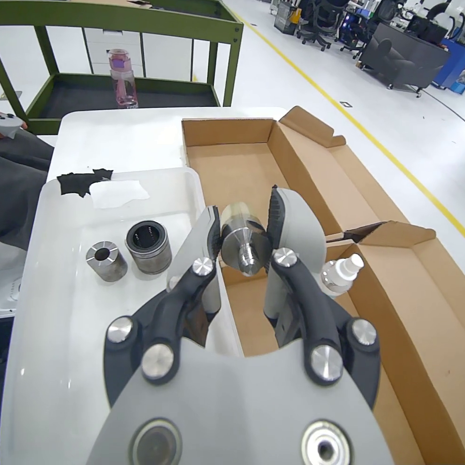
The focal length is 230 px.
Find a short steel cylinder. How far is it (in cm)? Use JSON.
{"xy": [106, 262], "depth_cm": 28.2}
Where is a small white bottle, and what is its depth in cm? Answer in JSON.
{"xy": [341, 274], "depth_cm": 25.4}
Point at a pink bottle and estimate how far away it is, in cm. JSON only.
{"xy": [123, 77], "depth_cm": 75.4}
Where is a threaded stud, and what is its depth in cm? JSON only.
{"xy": [239, 244], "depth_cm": 10.9}
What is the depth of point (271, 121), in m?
0.527
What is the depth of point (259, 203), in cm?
44.9
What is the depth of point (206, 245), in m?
0.101
